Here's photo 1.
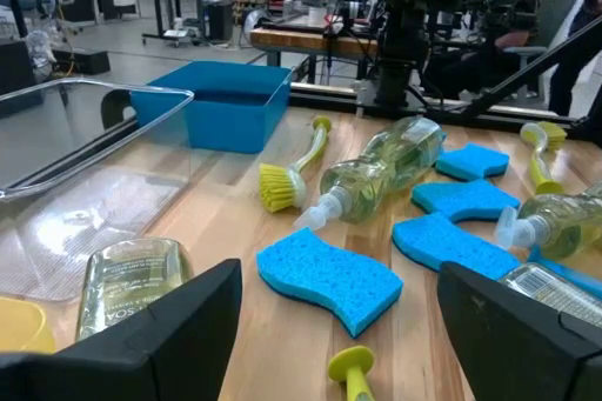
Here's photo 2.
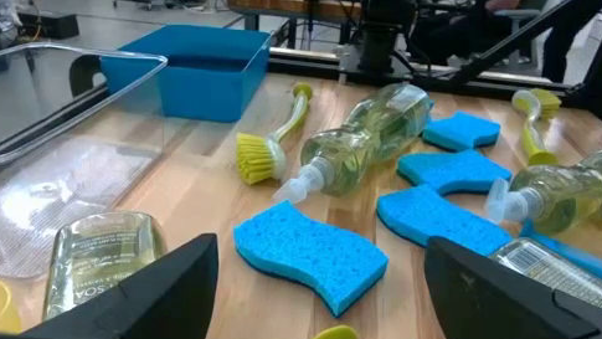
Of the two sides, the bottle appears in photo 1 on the left.
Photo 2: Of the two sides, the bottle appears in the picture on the left.
